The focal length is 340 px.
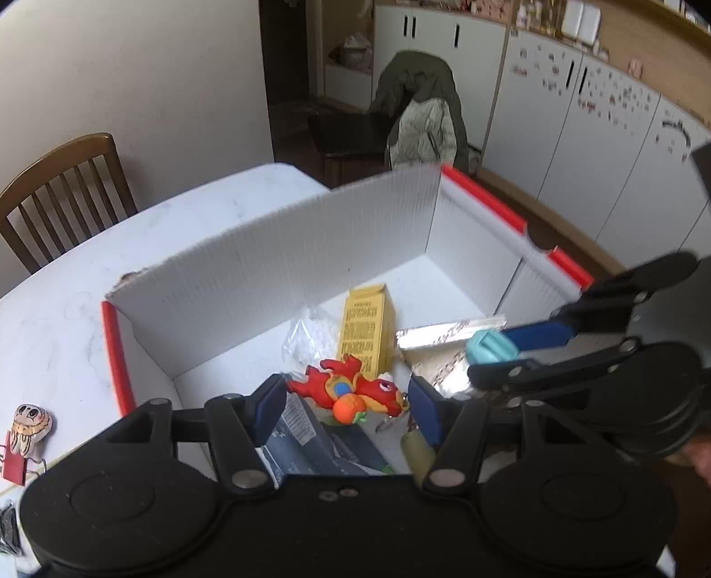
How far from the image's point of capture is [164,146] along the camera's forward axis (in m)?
0.899

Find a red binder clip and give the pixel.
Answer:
(15, 465)

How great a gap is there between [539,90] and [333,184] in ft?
3.764

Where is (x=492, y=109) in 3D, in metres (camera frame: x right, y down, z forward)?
(0.749, -0.991, 1.538)

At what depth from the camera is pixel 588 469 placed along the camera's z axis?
0.051 m

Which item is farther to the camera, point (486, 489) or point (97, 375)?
point (97, 375)

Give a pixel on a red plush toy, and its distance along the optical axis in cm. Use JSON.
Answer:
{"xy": [357, 389], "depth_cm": 15.3}

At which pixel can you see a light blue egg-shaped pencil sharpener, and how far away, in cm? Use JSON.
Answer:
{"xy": [490, 348], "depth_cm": 19.4}

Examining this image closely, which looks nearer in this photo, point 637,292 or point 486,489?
point 486,489

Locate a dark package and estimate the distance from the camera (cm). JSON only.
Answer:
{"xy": [312, 438], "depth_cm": 16.5}

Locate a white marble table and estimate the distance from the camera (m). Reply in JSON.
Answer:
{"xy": [177, 213], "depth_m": 0.389}

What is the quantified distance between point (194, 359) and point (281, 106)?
2.904 metres

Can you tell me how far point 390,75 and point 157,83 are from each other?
3.048 feet

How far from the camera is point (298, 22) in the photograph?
6.894ft

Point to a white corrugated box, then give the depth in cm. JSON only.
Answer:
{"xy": [290, 258], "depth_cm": 24.4}

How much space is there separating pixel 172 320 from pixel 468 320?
22.0 centimetres

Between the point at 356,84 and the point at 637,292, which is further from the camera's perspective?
the point at 356,84

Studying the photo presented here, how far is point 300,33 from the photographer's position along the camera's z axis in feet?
7.179

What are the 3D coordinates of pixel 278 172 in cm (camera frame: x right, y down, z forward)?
(-10.9, -16.8, 45.1)

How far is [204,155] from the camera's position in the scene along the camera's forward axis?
1024 mm

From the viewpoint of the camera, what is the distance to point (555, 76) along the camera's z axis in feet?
3.748

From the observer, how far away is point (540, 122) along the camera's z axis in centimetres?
135.0

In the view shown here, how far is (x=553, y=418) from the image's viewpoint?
7.8 centimetres
